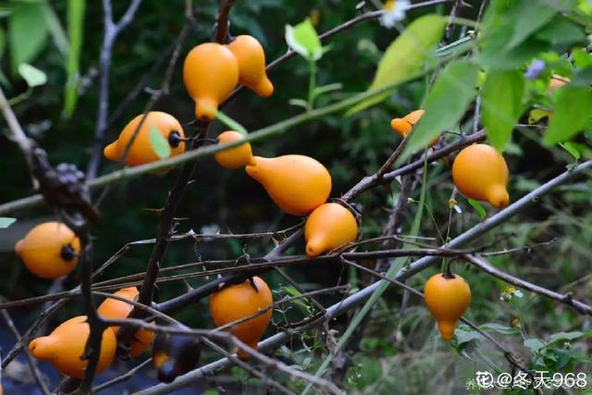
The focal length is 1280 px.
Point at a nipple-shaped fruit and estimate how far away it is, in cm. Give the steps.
Position in the image: (292, 181)
Endpoints: (248, 165), (328, 195)
Span in the image = √((328 − 248)² + (195 − 165)²) = 85 px
Physical span ≈ 5.9 cm
Depth = focal length × physical span ÷ span in the image = 1280 × 5.9 ÷ 85 = 88.8 cm
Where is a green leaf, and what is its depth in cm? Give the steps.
Position in the image: (444, 104)
Endpoints: (400, 162), (472, 62)
Span in the image = √((472 − 400)² + (162 − 62)²) = 123 px
Physical span ≈ 6.7 cm
Depth = focal length × physical span ÷ span in the image = 1280 × 6.7 ÷ 123 = 69.7 cm
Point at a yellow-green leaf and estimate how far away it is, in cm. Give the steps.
Position in the image: (406, 55)
Endpoints: (349, 115), (440, 16)
Span in the image = √((440 − 349)² + (115 − 16)²) = 134 px
Physical span ≈ 7.5 cm
Depth = focal length × physical span ÷ span in the image = 1280 × 7.5 ÷ 134 = 71.6 cm
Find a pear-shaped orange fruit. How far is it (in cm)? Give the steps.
Position in the image: (72, 347)
Endpoints: (29, 347), (115, 348)
Span in the image = √((115 − 29)² + (348 − 347)²) = 86 px
Physical span ≈ 5.6 cm
Depth = focal length × physical span ÷ span in the image = 1280 × 5.6 ÷ 86 = 83.3 cm
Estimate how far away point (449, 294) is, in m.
0.841
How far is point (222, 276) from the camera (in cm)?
88.1
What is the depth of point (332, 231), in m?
0.850
